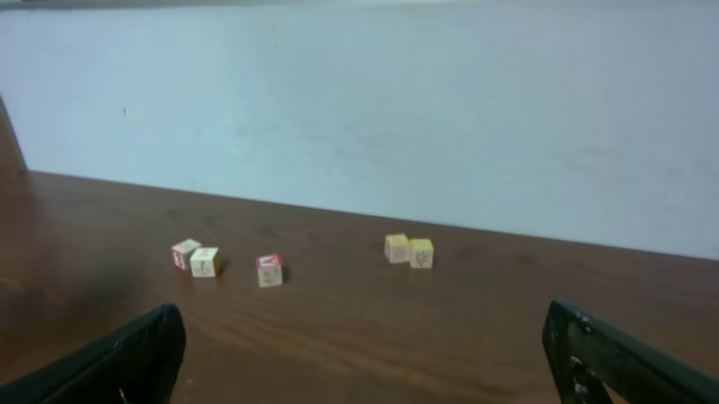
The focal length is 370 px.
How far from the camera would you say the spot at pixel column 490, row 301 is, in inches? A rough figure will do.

18 in, roughly.

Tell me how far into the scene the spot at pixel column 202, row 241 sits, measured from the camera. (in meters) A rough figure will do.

Maybe 0.57 m.

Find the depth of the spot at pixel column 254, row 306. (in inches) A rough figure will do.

17 in from the camera.

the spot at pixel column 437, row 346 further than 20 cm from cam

Yes

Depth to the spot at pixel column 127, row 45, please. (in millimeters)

I'd estimate 673 mm.

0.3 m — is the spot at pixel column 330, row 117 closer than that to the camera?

No

